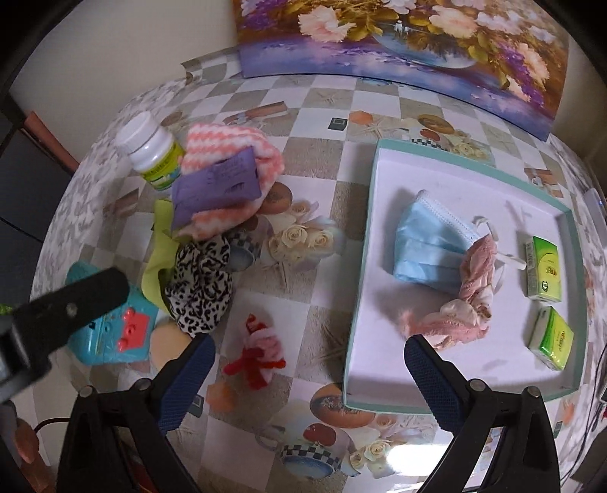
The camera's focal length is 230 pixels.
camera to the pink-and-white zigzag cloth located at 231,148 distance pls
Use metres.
0.193 metres.
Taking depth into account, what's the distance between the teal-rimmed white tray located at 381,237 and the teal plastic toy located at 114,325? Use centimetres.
23.7 centimetres.
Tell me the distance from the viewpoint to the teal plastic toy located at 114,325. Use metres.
0.136 metres.
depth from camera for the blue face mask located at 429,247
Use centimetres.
16.0 centimetres.
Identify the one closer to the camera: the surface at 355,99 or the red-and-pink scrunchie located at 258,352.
The red-and-pink scrunchie located at 258,352.
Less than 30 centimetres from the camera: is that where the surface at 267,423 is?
Yes.
